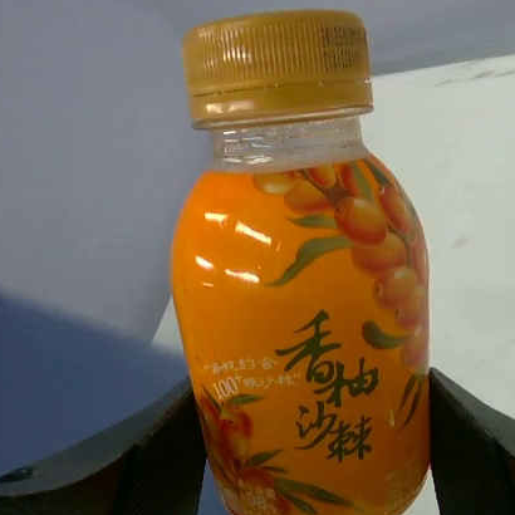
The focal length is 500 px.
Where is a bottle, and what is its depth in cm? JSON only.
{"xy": [303, 337], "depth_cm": 9.8}
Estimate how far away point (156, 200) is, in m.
0.732
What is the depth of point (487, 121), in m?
0.387
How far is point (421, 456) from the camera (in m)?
0.122
